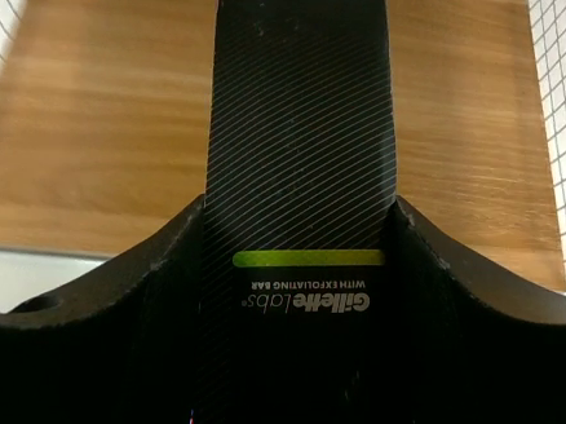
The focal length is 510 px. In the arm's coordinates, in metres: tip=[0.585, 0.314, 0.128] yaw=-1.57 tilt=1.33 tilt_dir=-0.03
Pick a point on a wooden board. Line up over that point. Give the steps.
Wooden board: pixel (91, 155)
Where the gripper would land: (298, 208)
Gap right in the image ≈ -0.092 m
Gap up in the image ≈ 0.053 m
Image right, in the arm's axes = (cos(yaw), sin(yaw)) = (cos(-1.57), sin(-1.57)) = (0.001, -1.000)
Image up, in the arm's axes = (-sin(yaw), cos(yaw)) = (1.000, 0.001)
Move = gap right × image right + gap up × image up = -0.092 × (0.001, -1.000) + 0.053 × (1.000, 0.001) = (0.053, 0.092) m
Goal = tip + move = (0.585, 0.314) + (0.053, 0.092) = (0.638, 0.406) m
Distance to move = √(0.053² + 0.092²) = 0.106 m
Lined up before the move (within 0.02 m)? 0.106 ≥ 0.02, so no
